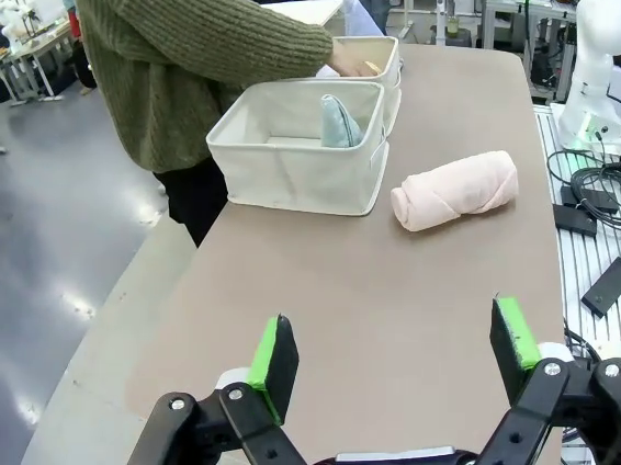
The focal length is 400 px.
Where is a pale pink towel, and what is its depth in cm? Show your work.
Position in the image: (476, 184)
Endpoints: (447, 164), (462, 214)
Size in the image = sqrt((462 - 447)^2 + (214 - 164)^2) = 52 px
Real size: about 8.3 cm
Distance = focal length * real size / size in the image = 400 * 8.3 / 52 = 63.8 cm
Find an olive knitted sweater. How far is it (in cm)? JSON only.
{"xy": [177, 45], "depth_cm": 59.5}
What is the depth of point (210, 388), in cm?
47.7
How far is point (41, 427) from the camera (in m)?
1.159
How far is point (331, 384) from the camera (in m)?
0.475
